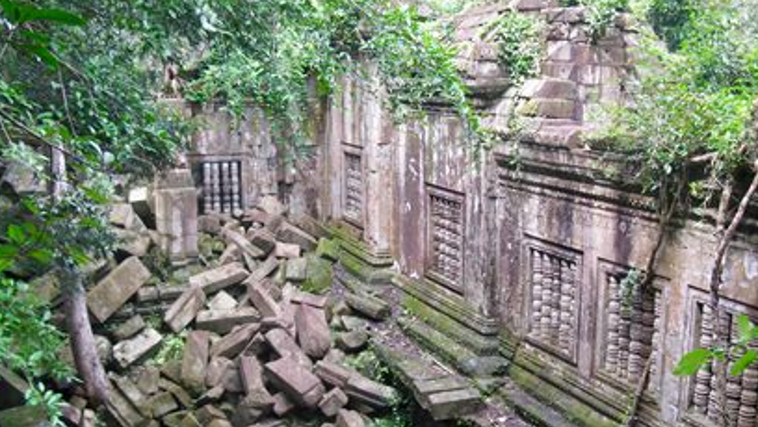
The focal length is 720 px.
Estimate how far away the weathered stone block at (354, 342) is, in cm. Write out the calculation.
Endpoints: (336, 344), (369, 338)
Real span ≈ 41.9 cm
Span in pixels = √((369 − 336)² + (344 − 338)²) = 34 px
Depth = focal length × real span ÷ span in pixels = 720 × 41.9 ÷ 34 = 887.3 cm
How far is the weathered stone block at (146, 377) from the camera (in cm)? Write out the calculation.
Endpoints: (147, 364), (147, 394)
Real span ≈ 35.3 cm
Span in pixels = 394 − 364 = 30 px
Depth = focal length × real span ÷ span in pixels = 720 × 35.3 ÷ 30 = 847.2 cm
